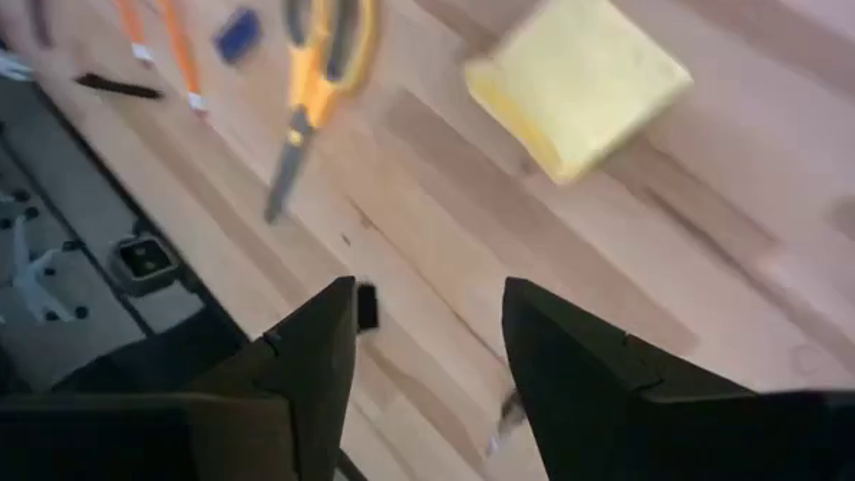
Image-frame vertical shift to point the jaws at the scissors at [330, 43]: up
fingertip-to-scissors at [330, 43] lateral offset (cm): left by 5.3
forward fingertip travel left to the scissors at [330, 43] (cm): 23.5
